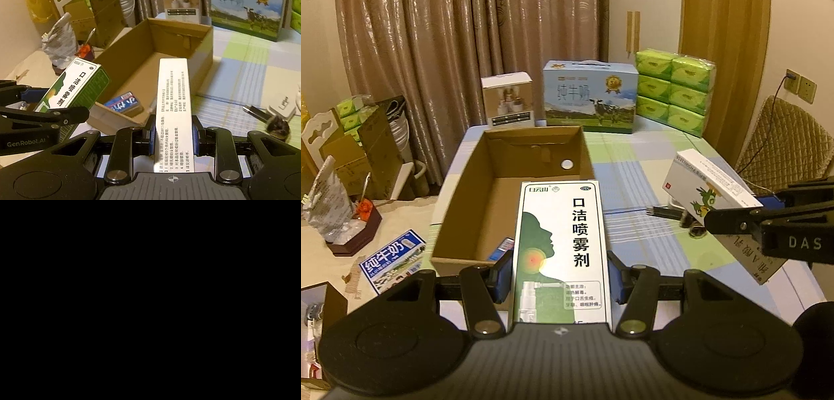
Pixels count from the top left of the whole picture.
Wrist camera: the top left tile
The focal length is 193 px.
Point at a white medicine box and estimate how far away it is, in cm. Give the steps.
Location: (173, 109)
Opposite edges: (156, 115), (191, 115)
Size in the image = 191 - 156 = 35 px
Real size ≈ 2.4 cm
Distance from the camera = focal length · real size / size in the image = 193 · 2.4 / 35 = 13.2 cm
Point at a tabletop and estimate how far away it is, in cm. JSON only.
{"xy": [264, 63], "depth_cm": 55.2}
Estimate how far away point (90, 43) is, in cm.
127.2
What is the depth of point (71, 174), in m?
0.052
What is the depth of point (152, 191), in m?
0.051
